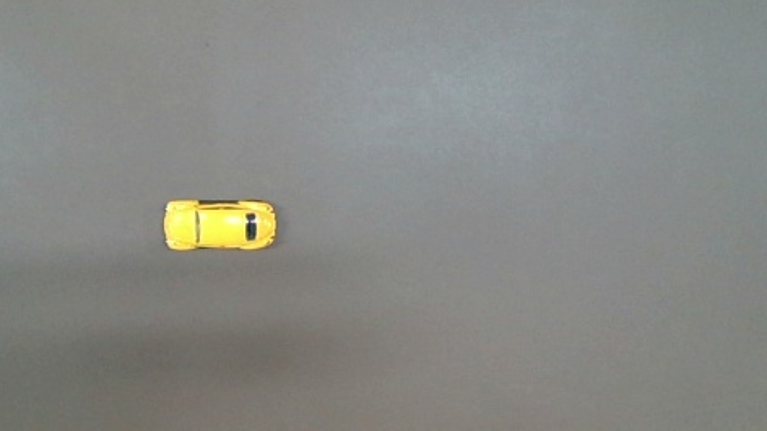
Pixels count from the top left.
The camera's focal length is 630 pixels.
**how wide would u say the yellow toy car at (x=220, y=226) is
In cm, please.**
The yellow toy car at (x=220, y=226) is roughly 4.3 centimeters across.

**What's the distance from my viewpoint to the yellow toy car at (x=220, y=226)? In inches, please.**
The distance from the camera to the yellow toy car at (x=220, y=226) is 22.7 inches.

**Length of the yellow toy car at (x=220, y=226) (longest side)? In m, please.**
Taking its longest dimension, the yellow toy car at (x=220, y=226) measures about 0.105 meters.

